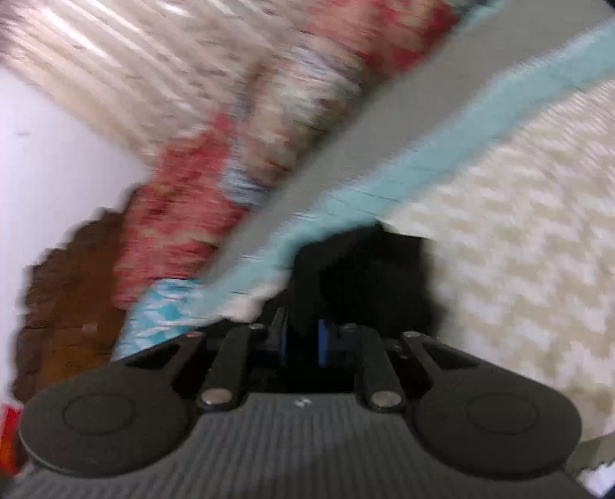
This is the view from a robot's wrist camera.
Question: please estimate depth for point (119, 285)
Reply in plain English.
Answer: As far as I can tell, point (119, 285) is 96.4 centimeters from the camera.

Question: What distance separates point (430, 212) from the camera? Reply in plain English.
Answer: From the lens, point (430, 212) is about 27.2 centimeters away.

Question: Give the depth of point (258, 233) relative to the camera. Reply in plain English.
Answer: Point (258, 233) sits 63.1 centimeters from the camera.

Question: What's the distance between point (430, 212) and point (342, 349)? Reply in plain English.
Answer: The direct distance between point (430, 212) and point (342, 349) works out to 23.0 centimeters.

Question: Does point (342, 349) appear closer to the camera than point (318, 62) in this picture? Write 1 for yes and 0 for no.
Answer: 1

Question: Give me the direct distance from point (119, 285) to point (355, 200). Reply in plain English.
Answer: The distance separating point (119, 285) and point (355, 200) is roughly 100.1 centimeters.

